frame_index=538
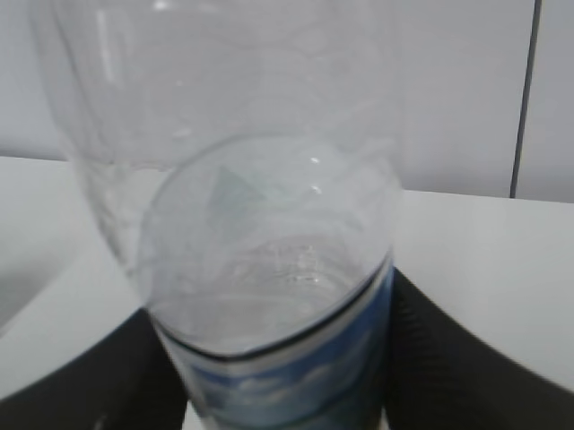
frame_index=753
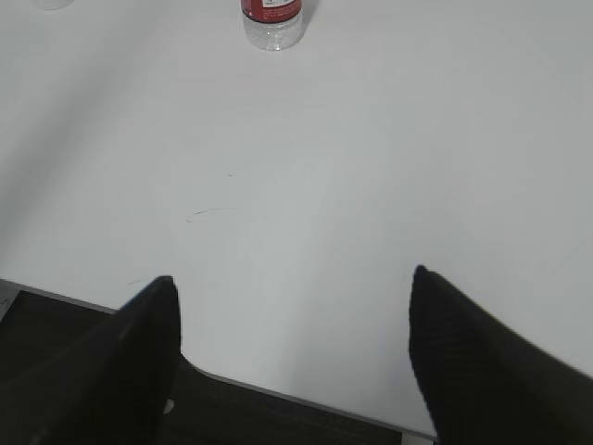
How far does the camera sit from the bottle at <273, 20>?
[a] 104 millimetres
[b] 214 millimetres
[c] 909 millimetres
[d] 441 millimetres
[d] 441 millimetres
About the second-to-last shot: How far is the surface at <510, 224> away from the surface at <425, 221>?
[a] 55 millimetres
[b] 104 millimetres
[a] 55 millimetres
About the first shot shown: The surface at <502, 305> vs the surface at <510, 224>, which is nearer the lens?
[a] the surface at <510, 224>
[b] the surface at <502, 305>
[b] the surface at <502, 305>
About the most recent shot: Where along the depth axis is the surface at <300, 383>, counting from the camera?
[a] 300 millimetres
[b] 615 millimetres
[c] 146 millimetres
[a] 300 millimetres
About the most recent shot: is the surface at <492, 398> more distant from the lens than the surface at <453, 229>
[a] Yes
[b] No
[b] No
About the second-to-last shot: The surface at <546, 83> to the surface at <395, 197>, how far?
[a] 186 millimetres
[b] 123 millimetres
[b] 123 millimetres
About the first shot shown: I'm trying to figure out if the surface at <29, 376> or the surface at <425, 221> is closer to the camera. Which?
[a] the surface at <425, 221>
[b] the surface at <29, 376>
[b] the surface at <29, 376>
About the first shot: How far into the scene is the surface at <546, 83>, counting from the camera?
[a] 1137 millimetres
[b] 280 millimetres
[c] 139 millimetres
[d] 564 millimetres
[b] 280 millimetres
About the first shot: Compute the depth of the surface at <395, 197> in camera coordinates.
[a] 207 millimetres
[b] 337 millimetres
[b] 337 millimetres
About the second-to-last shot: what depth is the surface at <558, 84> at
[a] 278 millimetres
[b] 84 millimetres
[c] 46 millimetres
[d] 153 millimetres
[a] 278 millimetres
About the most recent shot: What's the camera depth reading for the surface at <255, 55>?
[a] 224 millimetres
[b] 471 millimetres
[b] 471 millimetres
